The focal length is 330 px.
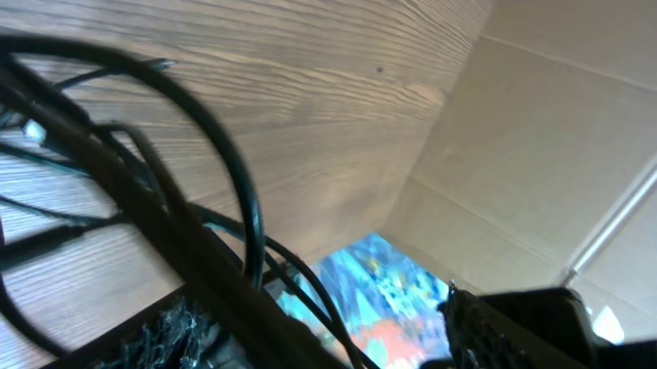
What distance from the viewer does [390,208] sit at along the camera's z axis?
0.963m

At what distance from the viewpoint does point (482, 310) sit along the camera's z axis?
0.254 feet

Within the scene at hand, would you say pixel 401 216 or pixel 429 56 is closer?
pixel 429 56

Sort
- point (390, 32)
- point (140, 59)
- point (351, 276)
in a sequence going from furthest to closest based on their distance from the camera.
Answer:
1. point (351, 276)
2. point (390, 32)
3. point (140, 59)

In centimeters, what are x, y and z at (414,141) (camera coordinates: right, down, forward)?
(20.5, -10.4, 80.8)

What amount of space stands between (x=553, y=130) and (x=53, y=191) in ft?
2.755

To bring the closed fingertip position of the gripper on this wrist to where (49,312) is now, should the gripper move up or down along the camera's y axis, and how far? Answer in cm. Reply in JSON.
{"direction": "down", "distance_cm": 8.9}

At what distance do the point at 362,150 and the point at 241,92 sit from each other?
1.049 ft

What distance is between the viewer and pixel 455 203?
0.862 m

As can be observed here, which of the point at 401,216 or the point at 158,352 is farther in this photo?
the point at 401,216

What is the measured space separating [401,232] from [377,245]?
114mm

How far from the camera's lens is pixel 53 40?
8.48 inches

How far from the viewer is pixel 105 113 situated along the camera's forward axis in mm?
261

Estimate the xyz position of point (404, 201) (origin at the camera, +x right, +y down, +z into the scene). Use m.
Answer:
(0.212, 0.046, 0.943)

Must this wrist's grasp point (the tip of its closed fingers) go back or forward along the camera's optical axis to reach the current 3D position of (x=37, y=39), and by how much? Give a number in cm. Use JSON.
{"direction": "forward", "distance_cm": 11.4}

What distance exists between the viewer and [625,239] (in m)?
0.669

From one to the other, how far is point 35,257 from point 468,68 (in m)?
0.842

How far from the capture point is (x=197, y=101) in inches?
11.98

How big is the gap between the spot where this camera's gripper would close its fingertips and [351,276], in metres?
1.068

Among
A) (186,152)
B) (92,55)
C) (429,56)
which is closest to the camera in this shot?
(92,55)

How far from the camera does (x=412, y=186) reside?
92.2cm

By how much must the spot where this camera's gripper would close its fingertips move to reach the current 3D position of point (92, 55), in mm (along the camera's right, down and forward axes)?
(-168, -126, 140)

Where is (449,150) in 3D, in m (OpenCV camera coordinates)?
(0.303, -0.089, 0.847)

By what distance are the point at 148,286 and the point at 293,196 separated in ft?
0.769

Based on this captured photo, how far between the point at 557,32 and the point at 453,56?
21.0 cm

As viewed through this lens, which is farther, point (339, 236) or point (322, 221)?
point (339, 236)

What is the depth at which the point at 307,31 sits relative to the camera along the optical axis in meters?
0.373
